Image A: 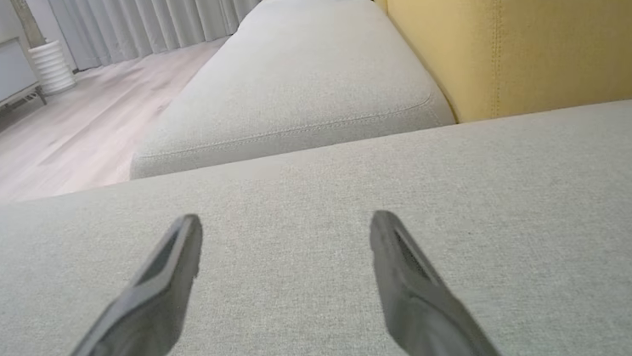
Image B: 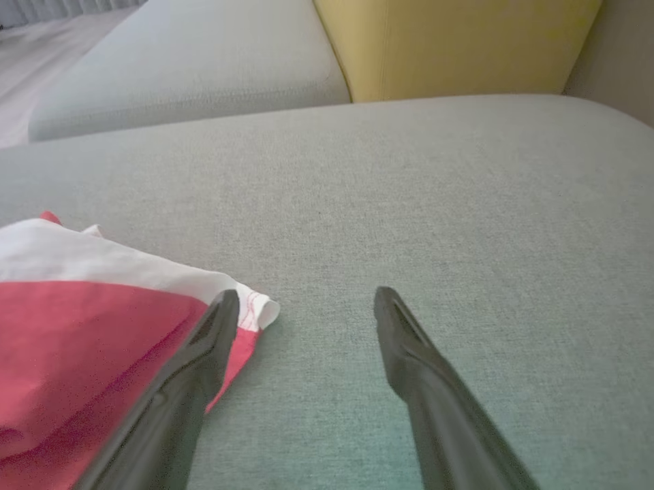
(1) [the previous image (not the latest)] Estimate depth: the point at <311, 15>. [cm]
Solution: around 139.7 cm
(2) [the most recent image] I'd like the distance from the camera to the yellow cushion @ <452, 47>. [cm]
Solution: around 47.1 cm
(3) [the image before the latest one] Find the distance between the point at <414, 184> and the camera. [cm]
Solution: around 36.6 cm
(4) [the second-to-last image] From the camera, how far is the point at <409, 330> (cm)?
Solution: around 8.3 cm
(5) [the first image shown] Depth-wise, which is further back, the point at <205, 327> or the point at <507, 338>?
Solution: the point at <205, 327>
